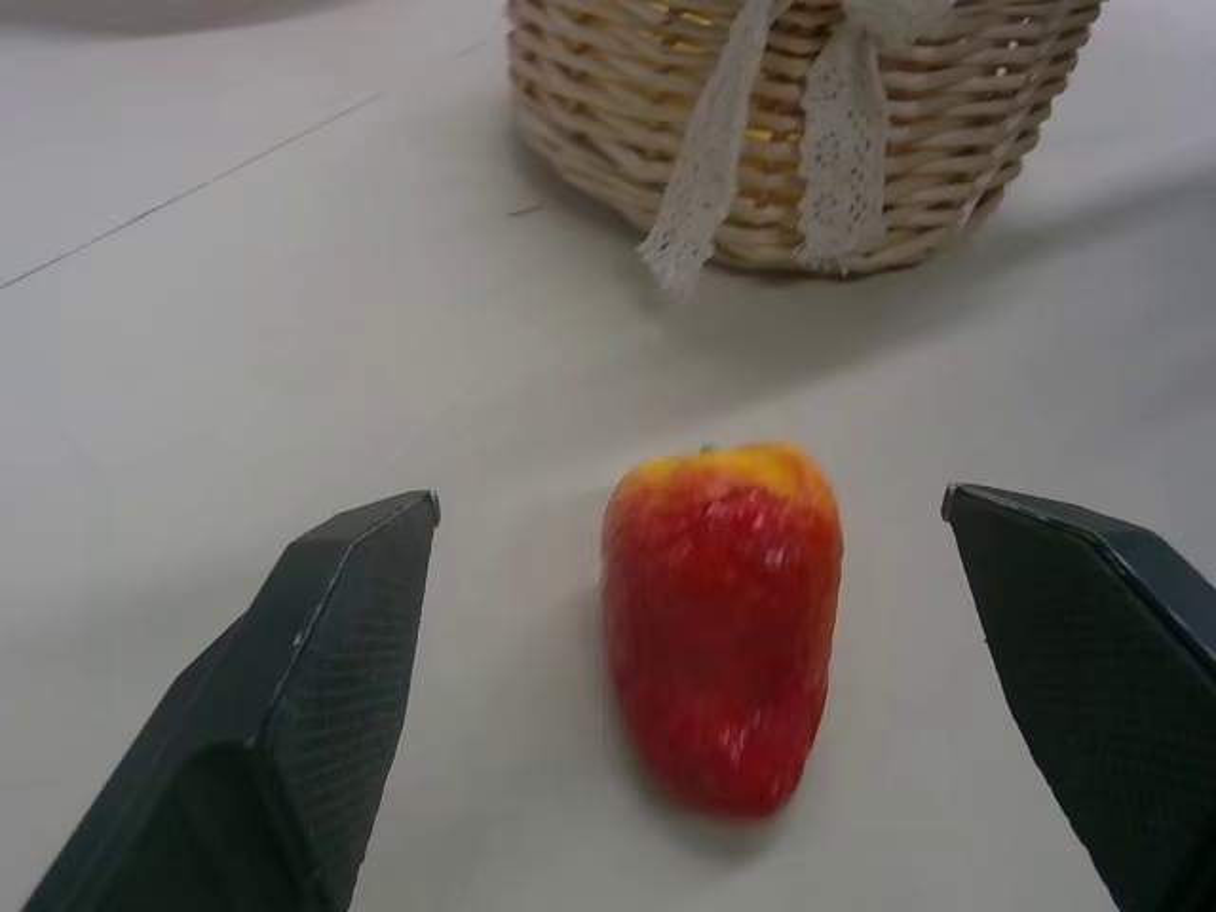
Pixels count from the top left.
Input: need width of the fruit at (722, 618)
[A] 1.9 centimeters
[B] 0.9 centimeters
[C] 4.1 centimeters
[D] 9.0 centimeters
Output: [C] 4.1 centimeters
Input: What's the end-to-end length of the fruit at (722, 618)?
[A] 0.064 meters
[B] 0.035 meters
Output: [A] 0.064 meters
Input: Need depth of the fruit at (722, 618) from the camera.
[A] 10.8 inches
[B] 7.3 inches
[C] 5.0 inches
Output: [C] 5.0 inches
